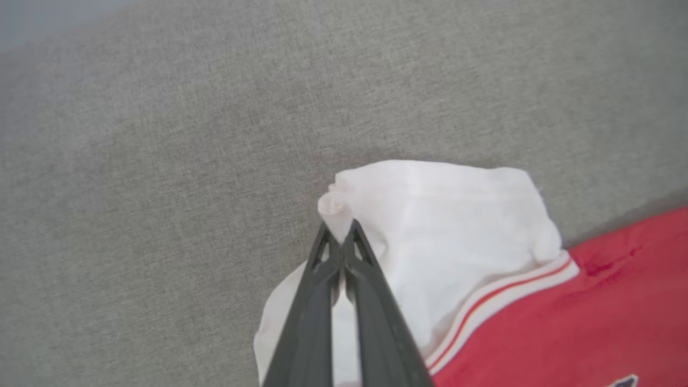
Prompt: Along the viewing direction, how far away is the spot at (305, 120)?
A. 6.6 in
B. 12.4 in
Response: A.

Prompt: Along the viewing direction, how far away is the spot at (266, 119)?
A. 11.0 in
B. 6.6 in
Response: B.

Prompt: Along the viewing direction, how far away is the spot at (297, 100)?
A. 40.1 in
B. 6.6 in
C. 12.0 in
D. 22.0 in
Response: B.

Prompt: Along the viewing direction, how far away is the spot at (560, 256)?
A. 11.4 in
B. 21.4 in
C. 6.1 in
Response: C.

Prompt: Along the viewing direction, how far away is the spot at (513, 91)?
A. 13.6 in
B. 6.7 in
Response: B.

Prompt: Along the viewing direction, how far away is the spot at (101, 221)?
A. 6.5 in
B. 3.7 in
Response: A.

